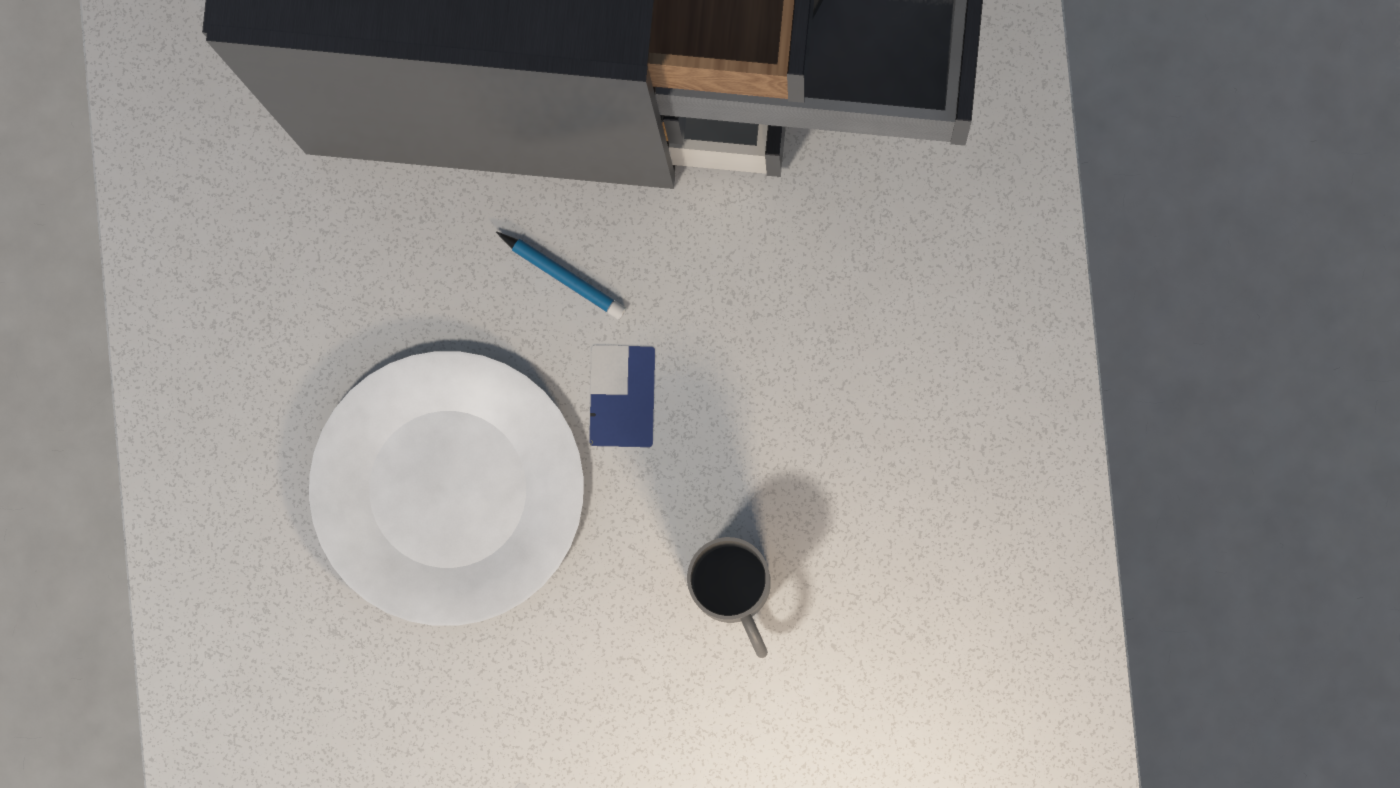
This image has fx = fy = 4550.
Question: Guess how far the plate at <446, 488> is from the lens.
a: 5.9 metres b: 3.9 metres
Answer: b

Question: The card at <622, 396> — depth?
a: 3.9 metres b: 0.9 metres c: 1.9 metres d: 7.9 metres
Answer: a

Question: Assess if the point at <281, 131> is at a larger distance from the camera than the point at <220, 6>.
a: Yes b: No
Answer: a

